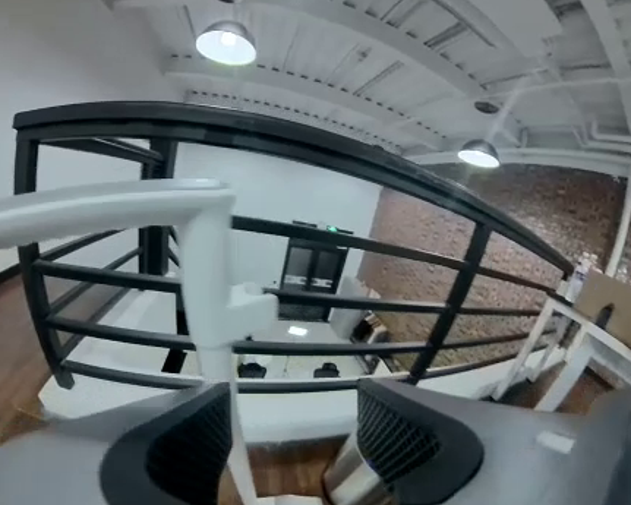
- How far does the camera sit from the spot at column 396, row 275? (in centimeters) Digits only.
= 558.2
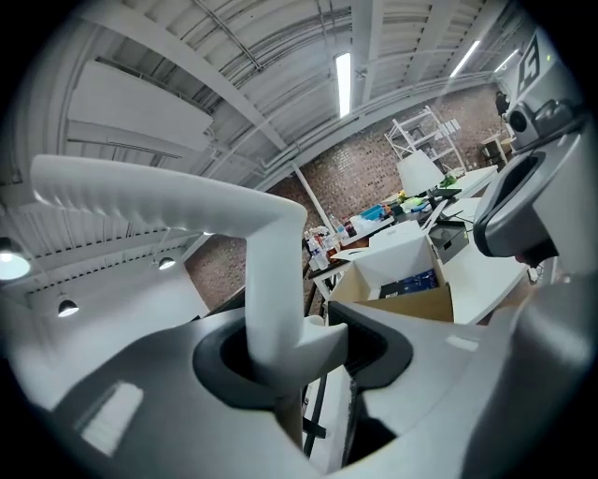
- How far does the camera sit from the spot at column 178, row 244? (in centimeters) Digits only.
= 465.8
